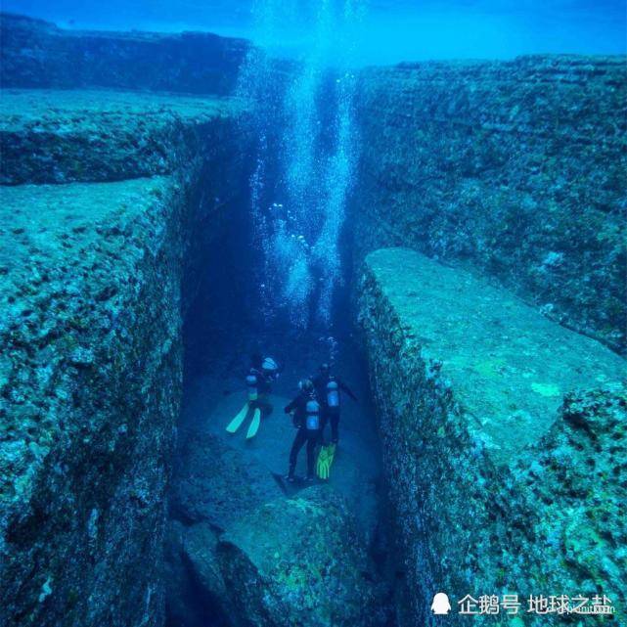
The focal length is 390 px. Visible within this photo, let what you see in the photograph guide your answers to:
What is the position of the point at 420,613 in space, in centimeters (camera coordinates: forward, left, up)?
(448, -121, -341)

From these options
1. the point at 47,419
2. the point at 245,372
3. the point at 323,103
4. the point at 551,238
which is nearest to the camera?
the point at 47,419

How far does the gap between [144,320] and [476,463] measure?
3.79 m

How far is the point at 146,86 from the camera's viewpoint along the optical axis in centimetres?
1680

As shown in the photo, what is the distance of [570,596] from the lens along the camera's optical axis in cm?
230

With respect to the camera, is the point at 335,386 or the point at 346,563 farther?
the point at 335,386

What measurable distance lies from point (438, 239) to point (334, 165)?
11.7 m

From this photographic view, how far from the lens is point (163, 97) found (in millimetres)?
13484

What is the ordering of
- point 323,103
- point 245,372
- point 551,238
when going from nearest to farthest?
point 551,238, point 245,372, point 323,103

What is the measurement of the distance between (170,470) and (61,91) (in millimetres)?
13152

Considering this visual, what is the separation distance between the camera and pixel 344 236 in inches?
615

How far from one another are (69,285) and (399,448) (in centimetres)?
460

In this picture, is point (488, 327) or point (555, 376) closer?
point (555, 376)

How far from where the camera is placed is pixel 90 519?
126 inches

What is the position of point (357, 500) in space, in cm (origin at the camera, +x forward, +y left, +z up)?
(731, -82, -346)

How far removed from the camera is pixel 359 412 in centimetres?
986

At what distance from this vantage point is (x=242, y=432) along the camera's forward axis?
883cm

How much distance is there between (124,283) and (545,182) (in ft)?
21.6

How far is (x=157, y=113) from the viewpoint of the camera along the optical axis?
297 inches

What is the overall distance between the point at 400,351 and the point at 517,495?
9.61 ft

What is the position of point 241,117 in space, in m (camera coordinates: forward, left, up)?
(13.44, 2.47, 6.67)

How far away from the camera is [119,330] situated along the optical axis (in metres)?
3.86
